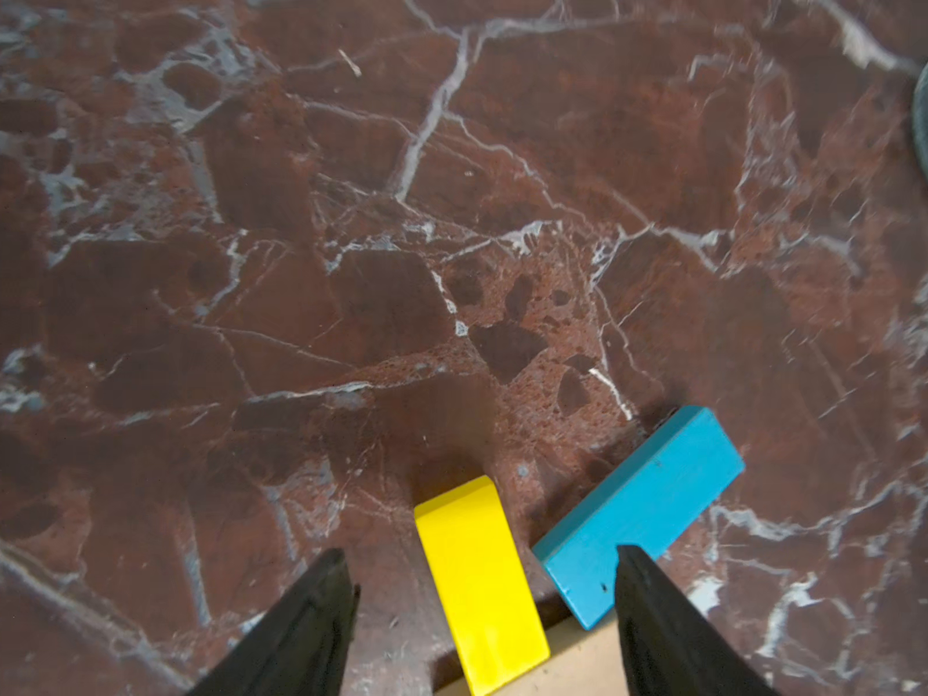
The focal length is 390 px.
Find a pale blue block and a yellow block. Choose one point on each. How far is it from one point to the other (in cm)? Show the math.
Pale blue block: pixel (667, 482), depth ≈ 15.4 cm
Yellow block: pixel (459, 520), depth ≈ 13.7 cm
Gap across the image ≈ 8.2 cm
Depth gap = 15.4 − 13.7 = 1.7 cm
Straight-line distance = √(gap across the image² + depth gap²) = √(8.2² + 1.7²) = 8.4 cm
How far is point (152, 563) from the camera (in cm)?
12.9
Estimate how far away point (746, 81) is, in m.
0.203
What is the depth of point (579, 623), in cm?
15.1
